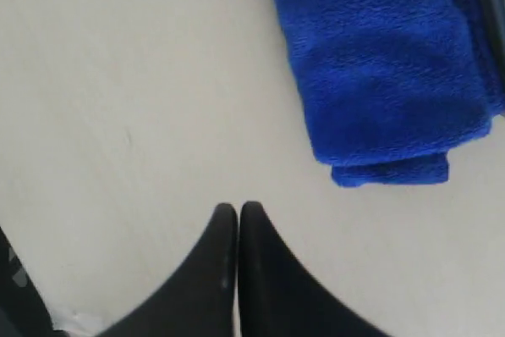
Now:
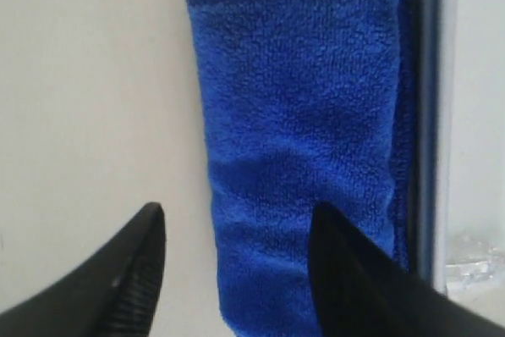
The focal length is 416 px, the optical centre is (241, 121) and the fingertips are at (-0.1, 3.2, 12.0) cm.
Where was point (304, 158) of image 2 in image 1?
out of view
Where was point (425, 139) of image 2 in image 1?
out of view
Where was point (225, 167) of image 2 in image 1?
[288, 0]
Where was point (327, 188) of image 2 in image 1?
out of view
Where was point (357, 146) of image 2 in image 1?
out of view
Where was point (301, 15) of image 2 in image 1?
out of view
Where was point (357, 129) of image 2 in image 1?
out of view
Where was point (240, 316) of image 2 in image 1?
[330, 144]
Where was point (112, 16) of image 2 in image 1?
out of view
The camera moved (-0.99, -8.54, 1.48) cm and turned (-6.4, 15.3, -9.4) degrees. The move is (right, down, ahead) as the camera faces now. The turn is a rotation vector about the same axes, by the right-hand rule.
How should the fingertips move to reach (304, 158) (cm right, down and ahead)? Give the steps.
Same point in image 1: out of view, so can't triangulate
Depth ≈ 13.6 cm
Right of the camera = (x - centre x) · depth / focal length = (304 - 241) · 13.6 / 416 = 2.1 cm
Down from the camera = (y - centre y) · depth / focal length = (158 - 121) · 13.6 / 416 = 1.2 cm
Offset = (right, down, depth) - fingertips = (2.1, 1.2, 13.6) - (-0.1, 3.2, 12.0) = (2.2, -2.0, 1.6) cm
Between the fingers? no
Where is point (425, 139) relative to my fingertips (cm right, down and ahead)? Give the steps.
Same point in image 1: out of view, so can't triangulate
Depth ≈ 15.9 cm
Right of the camera = (x - centre x) · depth / focal length = (425 - 241) · 15.9 / 416 = 7.0 cm
Down from the camera = (y - centre y) · depth / focal length = (139 - 121) · 15.9 / 416 = 0.7 cm
Offset = (right, down, depth) - fingertips = (7.0, 0.7, 15.9) - (-0.1, 3.2, 12.0) = (7.1, -2.5, 3.9) cm
Between the fingers? no
